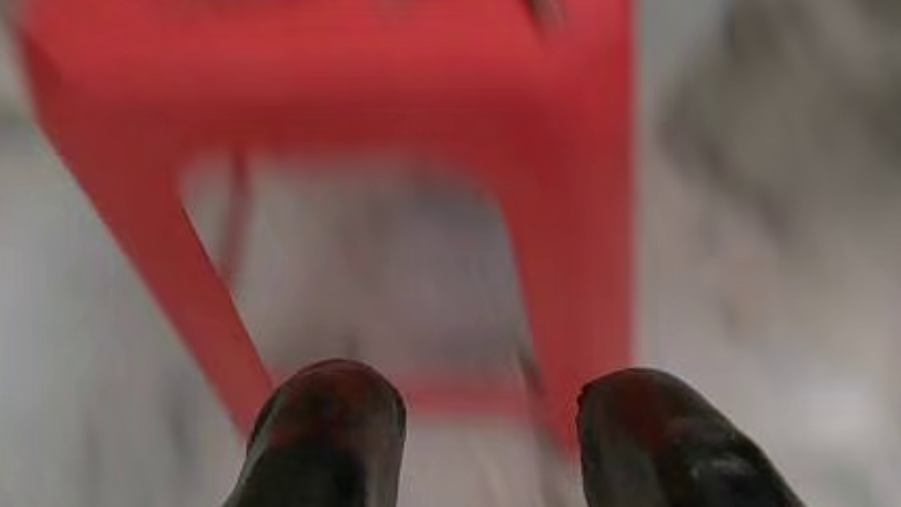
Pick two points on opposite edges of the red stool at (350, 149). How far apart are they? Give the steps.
True size ≈ 24.9 cm
Endpoints: (57, 149), (628, 149)
Size in pixels = 628 - 57 = 571 px
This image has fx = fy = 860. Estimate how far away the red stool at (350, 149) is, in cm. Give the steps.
Distance from the camera = focal length · true size / size in pixels = 860 · 24.9 / 571 = 37.5 cm
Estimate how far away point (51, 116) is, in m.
0.356
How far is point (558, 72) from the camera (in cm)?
33.0
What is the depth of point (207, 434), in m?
0.771
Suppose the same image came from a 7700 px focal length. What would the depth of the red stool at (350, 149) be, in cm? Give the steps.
Distance from the camera = focal length · true size / size in pixels = 7700 · 24.9 / 571 = 335.8 cm
